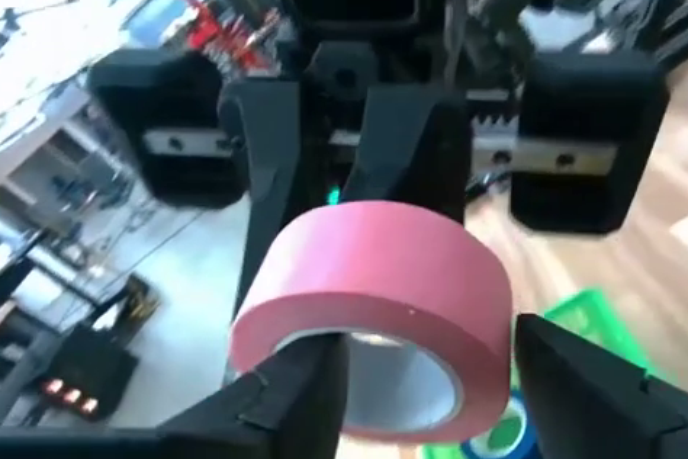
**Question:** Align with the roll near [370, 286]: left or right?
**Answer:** Left

